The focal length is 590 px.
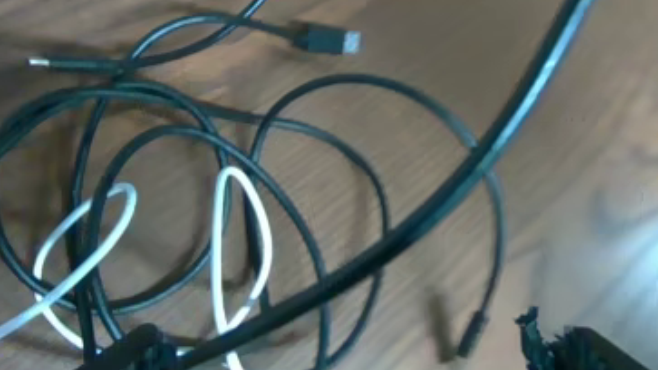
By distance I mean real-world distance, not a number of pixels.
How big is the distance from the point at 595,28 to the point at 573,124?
0.098 meters

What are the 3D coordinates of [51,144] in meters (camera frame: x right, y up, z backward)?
(-0.118, 0.018, -0.258)

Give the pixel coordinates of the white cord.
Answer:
[91, 262]

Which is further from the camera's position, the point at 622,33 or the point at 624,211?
the point at 622,33

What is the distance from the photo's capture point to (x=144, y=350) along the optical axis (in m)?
0.089

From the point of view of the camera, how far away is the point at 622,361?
0.259ft

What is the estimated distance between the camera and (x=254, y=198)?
28.2 centimetres

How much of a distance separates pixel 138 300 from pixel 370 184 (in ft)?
0.423

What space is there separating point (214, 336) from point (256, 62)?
0.138 metres

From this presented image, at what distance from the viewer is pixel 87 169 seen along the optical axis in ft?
0.857

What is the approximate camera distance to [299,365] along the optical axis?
276 millimetres

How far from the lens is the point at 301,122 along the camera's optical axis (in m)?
0.309

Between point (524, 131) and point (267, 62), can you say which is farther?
point (524, 131)

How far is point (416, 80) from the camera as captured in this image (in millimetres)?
350

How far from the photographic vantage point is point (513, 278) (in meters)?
0.340

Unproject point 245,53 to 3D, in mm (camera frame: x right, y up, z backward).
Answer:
(-43, 69, -308)

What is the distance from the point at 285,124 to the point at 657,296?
0.915 ft

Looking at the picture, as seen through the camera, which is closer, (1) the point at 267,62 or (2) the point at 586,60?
(1) the point at 267,62
